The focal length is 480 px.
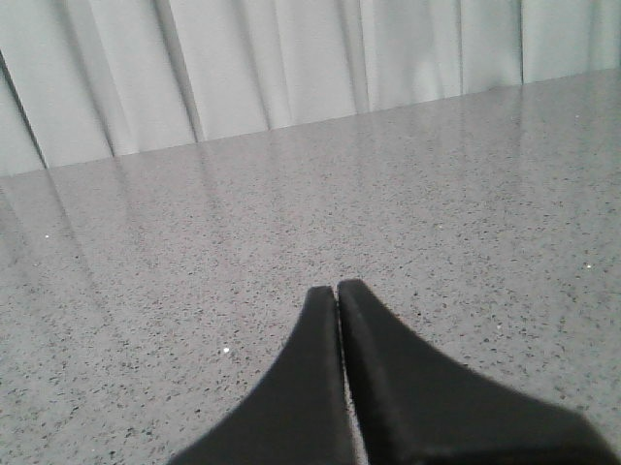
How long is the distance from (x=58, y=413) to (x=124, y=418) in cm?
4.0

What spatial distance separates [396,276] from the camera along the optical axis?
310 millimetres

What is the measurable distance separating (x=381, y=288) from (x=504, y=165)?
0.724 feet

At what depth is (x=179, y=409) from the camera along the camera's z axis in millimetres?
238

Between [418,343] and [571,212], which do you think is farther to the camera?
[571,212]

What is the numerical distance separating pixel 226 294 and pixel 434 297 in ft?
0.45

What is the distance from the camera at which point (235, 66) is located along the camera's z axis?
688mm

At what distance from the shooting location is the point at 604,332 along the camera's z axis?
236 millimetres

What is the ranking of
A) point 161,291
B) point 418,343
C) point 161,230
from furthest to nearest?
1. point 161,230
2. point 161,291
3. point 418,343

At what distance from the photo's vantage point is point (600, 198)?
0.36 metres

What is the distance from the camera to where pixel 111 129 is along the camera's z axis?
28.47 inches

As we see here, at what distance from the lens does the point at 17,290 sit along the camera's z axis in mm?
389

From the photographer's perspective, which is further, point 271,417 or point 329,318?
point 329,318

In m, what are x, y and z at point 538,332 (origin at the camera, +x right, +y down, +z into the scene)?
(0.121, 0.062, 0.244)

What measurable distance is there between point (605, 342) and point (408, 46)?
550 mm

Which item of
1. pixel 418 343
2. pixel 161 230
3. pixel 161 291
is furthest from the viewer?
pixel 161 230

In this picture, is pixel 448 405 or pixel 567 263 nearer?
pixel 448 405

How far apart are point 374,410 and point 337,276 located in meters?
0.25

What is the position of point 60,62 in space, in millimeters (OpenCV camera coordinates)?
(-332, -207, 675)

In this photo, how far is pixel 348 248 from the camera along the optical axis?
355 millimetres

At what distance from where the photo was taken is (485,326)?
0.833 feet

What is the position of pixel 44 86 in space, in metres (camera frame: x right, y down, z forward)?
(-0.361, -0.176, 0.687)

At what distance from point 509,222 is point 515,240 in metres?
0.03
